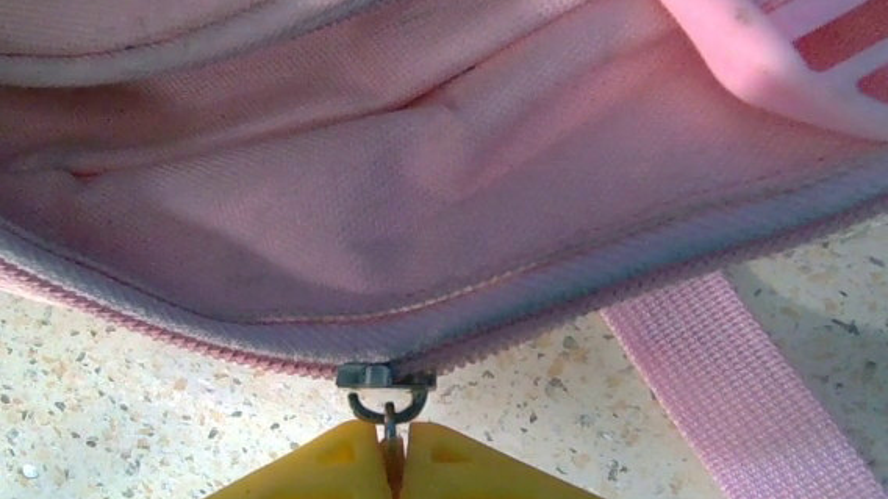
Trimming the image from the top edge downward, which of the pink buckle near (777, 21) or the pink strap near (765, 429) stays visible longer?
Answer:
The pink strap
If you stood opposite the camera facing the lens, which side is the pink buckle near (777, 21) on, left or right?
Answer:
Left
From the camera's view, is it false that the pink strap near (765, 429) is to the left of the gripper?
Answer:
Yes
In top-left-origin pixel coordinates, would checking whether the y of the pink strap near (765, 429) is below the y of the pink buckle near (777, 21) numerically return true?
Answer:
No
